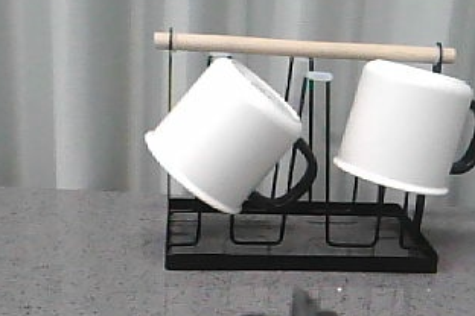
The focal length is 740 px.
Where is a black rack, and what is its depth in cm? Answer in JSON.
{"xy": [317, 234], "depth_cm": 68.0}
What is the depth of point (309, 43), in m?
0.608
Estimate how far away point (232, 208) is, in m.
0.568
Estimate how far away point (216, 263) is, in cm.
60.2
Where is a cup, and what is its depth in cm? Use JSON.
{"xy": [408, 116], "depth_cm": 54.8}
